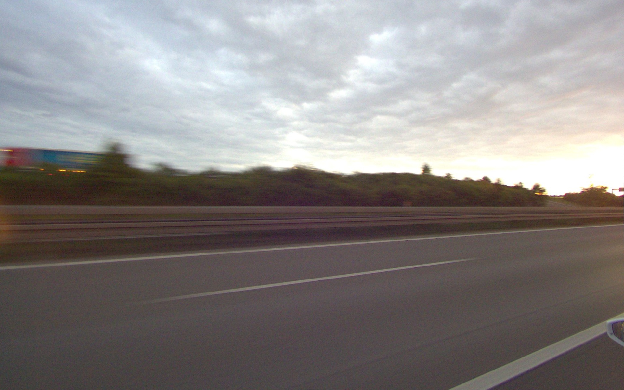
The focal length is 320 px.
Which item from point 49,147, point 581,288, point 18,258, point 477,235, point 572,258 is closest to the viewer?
point 581,288

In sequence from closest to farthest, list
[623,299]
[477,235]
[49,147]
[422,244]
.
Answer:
[623,299], [422,244], [477,235], [49,147]

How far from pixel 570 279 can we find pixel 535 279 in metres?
0.70

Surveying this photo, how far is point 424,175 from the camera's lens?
64982 mm

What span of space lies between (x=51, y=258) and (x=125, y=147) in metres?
28.4

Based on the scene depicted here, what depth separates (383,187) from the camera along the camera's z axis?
176 ft

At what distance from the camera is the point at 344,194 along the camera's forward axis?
4712 centimetres

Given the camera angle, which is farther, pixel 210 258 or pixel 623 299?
pixel 210 258

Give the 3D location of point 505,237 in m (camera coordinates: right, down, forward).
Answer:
(8.06, 1.63, 13.48)

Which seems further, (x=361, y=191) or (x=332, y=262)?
(x=361, y=191)

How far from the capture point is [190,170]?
39.9 m

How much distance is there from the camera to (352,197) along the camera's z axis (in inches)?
1862

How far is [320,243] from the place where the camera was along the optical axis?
10.8 meters

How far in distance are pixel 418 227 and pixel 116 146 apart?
28.9 meters

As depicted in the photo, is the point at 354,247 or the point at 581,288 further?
the point at 354,247

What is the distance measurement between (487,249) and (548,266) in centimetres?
256

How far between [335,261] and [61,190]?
34.3m

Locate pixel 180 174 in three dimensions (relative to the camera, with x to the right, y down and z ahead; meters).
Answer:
(-16.20, -2.64, 38.76)

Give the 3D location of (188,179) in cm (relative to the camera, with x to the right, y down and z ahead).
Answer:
(-1456, -200, 3716)

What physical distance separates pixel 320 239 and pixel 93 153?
43.8 meters

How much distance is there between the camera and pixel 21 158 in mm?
38776

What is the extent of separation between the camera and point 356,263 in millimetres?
7599

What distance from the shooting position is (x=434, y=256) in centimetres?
851
